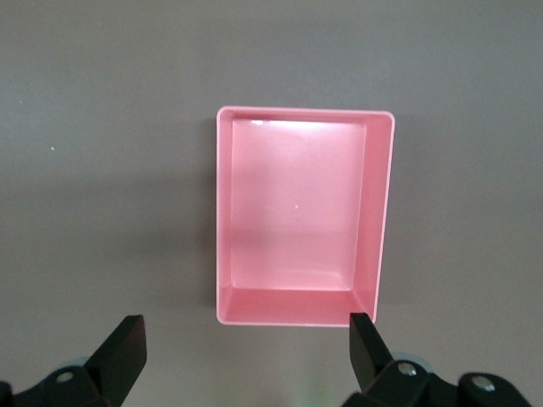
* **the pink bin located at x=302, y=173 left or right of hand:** Right.
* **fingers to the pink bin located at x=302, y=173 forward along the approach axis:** 16.6 inches.
